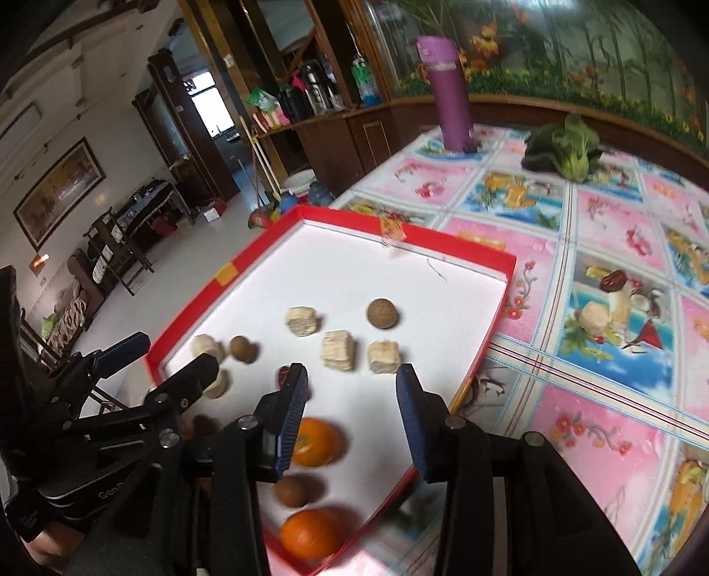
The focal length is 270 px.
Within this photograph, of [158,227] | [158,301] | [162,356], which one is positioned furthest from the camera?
[158,227]

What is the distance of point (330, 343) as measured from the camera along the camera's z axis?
0.569ft

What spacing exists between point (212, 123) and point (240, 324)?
5.224 metres

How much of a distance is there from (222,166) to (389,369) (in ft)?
11.946

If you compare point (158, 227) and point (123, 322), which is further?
point (158, 227)

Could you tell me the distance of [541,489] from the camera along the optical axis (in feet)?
0.145

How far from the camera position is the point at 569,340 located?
14.7cm

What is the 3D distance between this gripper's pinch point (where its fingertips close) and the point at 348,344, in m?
0.047

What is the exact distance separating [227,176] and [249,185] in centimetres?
33.3

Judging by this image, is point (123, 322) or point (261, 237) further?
point (123, 322)

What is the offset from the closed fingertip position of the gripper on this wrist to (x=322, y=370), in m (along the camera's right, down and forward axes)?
(-0.022, 0.013, 0.058)

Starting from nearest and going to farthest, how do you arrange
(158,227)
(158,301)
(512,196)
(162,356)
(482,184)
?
1. (162,356)
2. (512,196)
3. (482,184)
4. (158,301)
5. (158,227)

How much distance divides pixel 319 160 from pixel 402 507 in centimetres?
167.9

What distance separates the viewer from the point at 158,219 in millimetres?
3017

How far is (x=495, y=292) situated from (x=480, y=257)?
0.103 ft

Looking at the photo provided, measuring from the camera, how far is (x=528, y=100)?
0.686 metres

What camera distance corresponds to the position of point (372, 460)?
13.9 centimetres

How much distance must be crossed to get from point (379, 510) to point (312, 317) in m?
0.140

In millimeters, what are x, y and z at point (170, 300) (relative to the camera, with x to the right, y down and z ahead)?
(-1476, 7, 1884)

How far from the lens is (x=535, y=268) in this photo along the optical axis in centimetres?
19.6

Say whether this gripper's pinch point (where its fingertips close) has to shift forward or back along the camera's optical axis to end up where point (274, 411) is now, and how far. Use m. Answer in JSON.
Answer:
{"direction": "back", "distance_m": 0.045}

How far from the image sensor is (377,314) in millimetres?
188

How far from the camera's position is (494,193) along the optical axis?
28.4 centimetres

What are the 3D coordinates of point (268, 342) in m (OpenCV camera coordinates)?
(-0.068, 0.035, 0.218)

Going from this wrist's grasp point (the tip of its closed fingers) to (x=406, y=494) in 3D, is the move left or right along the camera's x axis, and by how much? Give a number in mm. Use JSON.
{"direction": "right", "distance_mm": 29}

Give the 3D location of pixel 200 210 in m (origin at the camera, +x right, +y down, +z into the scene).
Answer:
(-2.155, -1.274, 3.315)
